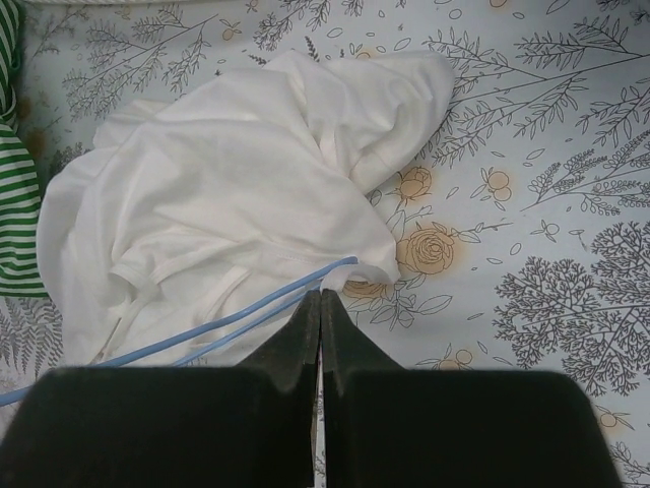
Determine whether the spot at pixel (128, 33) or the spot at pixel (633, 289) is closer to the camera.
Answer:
The spot at pixel (633, 289).
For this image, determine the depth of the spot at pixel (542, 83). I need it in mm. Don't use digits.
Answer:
Two hundred four millimetres.
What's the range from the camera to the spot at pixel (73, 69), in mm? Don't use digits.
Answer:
Three hundred forty-five millimetres.
